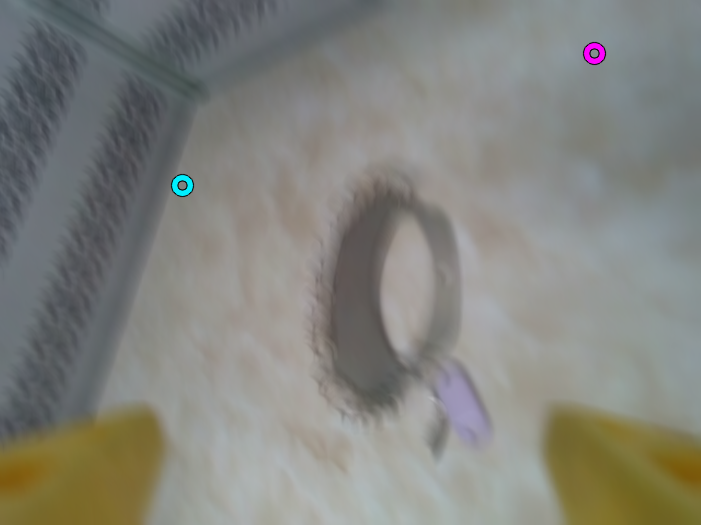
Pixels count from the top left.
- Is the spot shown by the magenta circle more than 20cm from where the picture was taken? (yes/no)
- yes
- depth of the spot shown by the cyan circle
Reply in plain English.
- Looks like 68.4cm.
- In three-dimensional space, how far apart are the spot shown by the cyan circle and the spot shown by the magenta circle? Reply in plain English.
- Just about 59.0cm.
